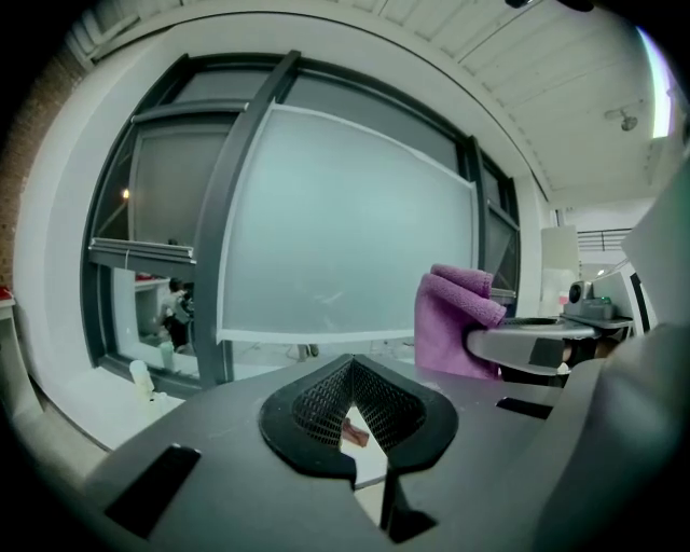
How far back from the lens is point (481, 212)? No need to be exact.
105 cm

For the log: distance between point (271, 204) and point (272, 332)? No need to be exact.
59 cm

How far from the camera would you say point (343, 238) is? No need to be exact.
78 cm

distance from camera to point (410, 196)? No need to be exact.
91 cm

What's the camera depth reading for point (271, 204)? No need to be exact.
68 cm

